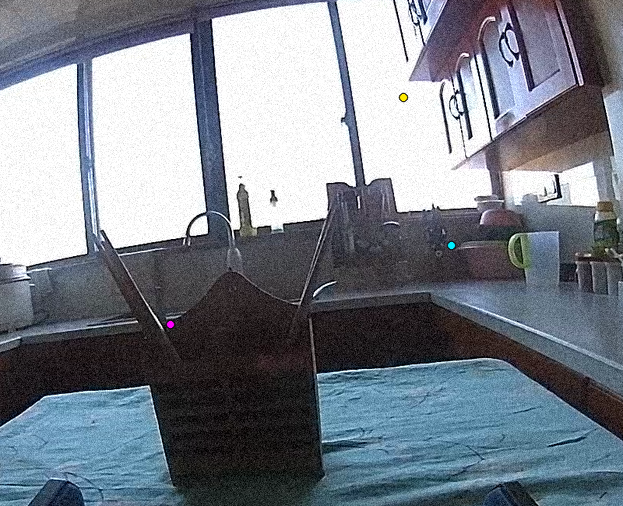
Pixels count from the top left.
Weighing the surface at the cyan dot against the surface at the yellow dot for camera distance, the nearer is the surface at the cyan dot.
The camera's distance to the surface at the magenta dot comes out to 44 cm.
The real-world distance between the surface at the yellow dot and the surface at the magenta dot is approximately 201 cm.
